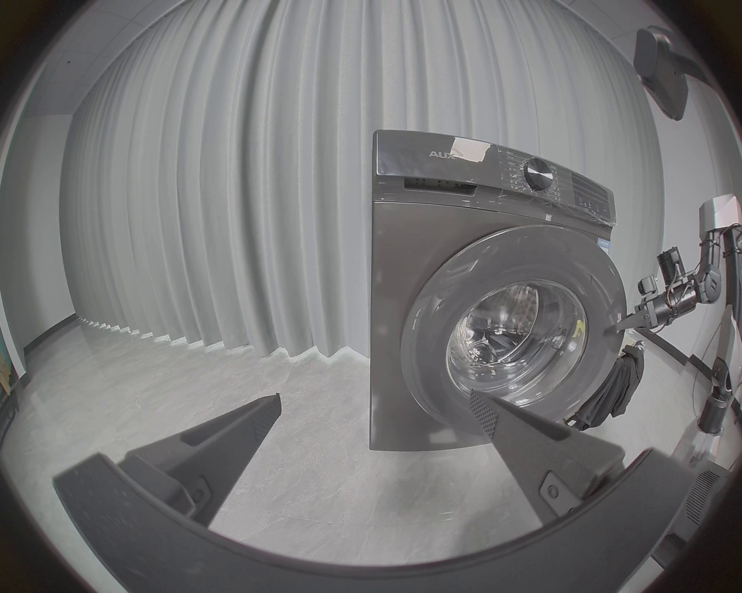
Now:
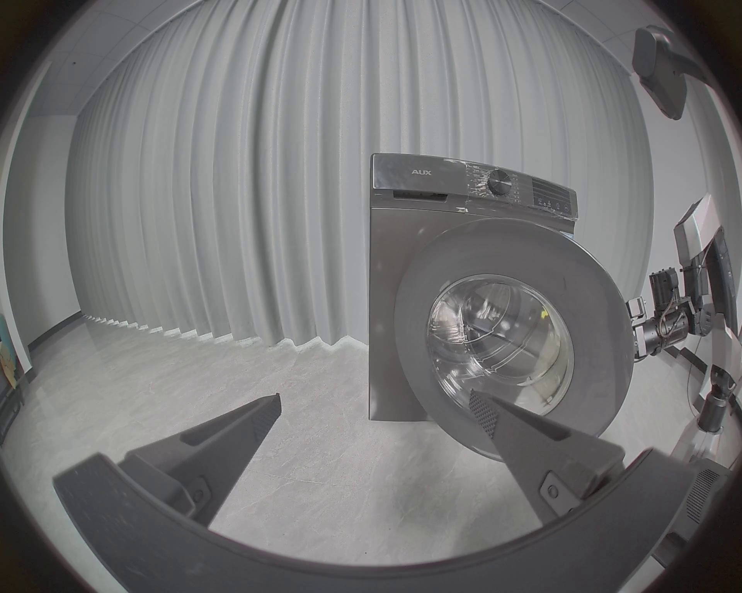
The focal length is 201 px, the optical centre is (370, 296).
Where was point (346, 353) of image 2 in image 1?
[345, 366]
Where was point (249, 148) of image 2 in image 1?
[236, 140]
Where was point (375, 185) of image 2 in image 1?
[379, 171]
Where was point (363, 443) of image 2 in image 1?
[362, 476]
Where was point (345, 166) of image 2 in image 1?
[344, 158]
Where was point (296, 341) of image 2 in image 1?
[290, 352]
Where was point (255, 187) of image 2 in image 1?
[243, 182]
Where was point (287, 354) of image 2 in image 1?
[280, 367]
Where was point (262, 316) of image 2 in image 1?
[253, 325]
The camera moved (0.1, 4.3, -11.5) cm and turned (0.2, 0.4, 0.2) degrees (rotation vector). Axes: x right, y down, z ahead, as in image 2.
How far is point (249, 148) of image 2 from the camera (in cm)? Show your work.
Same point in image 1: (236, 140)
Lens distortion: too large to triangulate
Estimated depth ≈ 74.2 cm
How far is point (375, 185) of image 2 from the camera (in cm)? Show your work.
Same point in image 1: (379, 171)
Lens distortion: too large to triangulate
Estimated depth ≈ 39.6 cm
